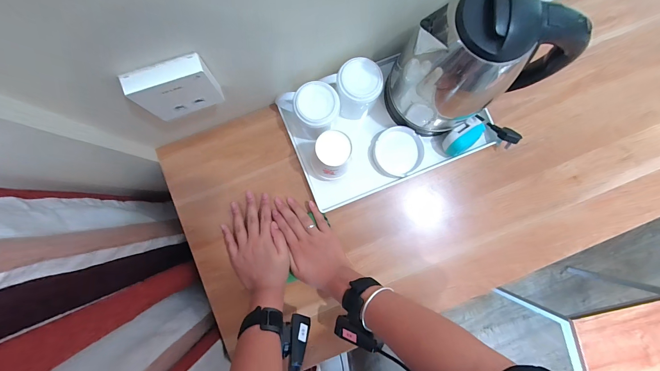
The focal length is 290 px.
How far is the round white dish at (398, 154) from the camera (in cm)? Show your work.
Opposite edges: (399, 125), (399, 177)
Physical span ≈ 9.3 cm
Span in pixels = 177 − 125 = 52 px
Distance = focal length × physical span ÷ span in pixels = 290 × 9.3 ÷ 52 = 51.9 cm
